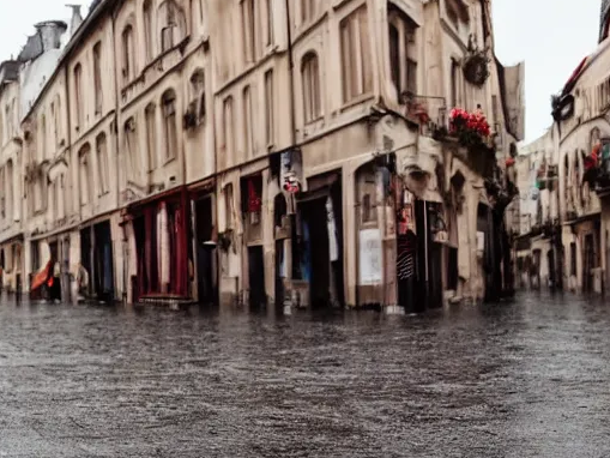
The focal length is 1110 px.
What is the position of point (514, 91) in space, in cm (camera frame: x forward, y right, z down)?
(3502, 664, -435)

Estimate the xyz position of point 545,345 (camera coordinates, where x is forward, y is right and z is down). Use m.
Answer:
(11.48, 2.51, 1.22)

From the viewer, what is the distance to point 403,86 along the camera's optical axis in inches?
891

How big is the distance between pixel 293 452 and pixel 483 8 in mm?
26357

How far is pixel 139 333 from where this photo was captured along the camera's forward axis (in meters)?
15.0

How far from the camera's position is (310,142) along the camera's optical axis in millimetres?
24048

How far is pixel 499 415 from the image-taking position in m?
6.12

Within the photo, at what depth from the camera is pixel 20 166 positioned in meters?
55.5

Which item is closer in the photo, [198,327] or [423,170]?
[198,327]

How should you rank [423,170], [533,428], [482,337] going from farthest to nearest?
[423,170], [482,337], [533,428]

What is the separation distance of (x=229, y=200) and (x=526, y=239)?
48216 mm

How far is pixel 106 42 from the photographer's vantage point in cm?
3918

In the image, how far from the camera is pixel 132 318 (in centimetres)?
2111

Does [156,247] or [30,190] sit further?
[30,190]

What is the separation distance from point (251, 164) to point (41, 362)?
56.7 ft

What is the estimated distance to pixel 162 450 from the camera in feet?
16.8

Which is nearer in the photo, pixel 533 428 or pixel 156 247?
pixel 533 428

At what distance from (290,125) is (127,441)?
20103mm

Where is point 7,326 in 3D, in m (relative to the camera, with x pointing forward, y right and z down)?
(18.21, -4.89, 1.61)

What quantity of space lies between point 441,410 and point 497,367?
9.01 ft

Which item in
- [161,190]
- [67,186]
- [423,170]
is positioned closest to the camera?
[423,170]

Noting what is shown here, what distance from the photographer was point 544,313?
68.8ft

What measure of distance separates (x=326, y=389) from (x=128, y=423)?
1.86 m
